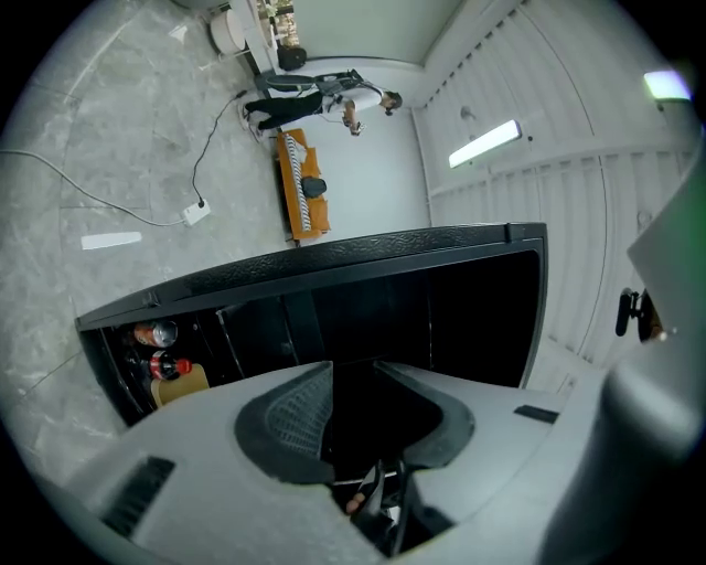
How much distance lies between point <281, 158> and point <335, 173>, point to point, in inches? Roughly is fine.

39 inches

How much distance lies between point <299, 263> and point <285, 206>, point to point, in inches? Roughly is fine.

110 inches

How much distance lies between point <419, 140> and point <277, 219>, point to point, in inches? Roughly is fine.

119 inches

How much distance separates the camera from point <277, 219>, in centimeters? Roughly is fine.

206 centimeters

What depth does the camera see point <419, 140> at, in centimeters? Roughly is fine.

254 centimeters

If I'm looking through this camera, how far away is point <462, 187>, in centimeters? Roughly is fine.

214 centimeters

